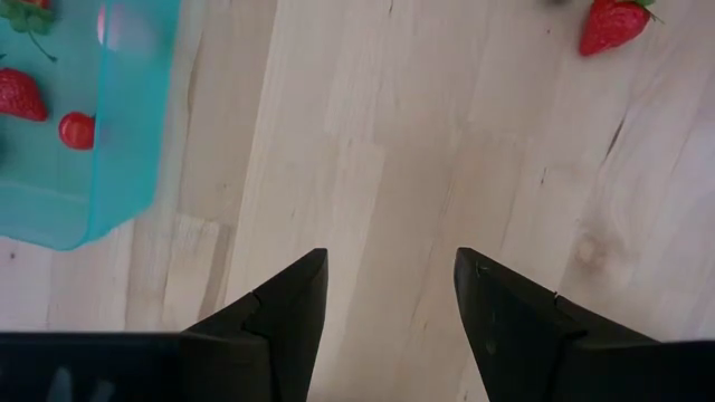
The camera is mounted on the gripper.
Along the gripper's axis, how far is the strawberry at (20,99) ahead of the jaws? 16.1 cm
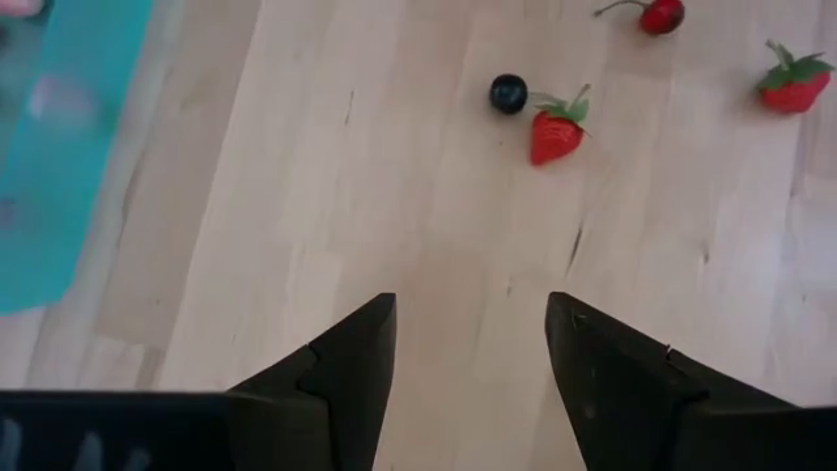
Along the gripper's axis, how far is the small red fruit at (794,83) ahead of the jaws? 19.0 cm
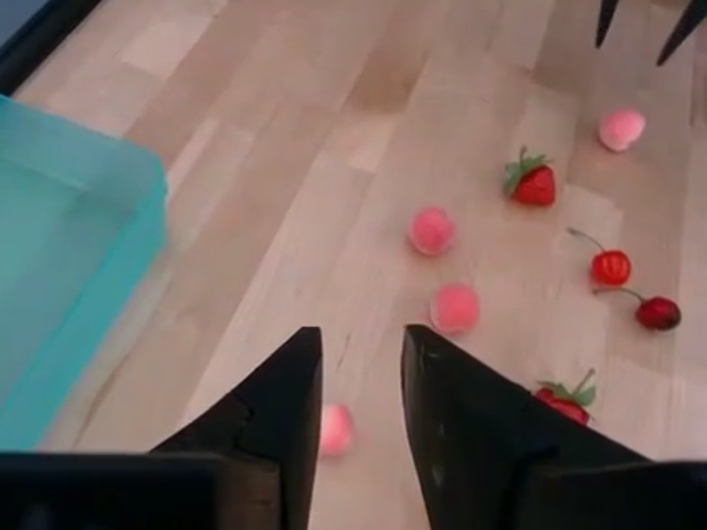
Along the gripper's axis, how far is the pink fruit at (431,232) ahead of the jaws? 25.6 cm
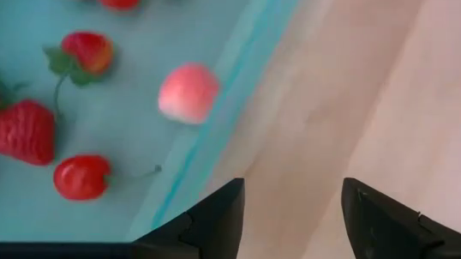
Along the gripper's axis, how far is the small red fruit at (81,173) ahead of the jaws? 3.2 cm
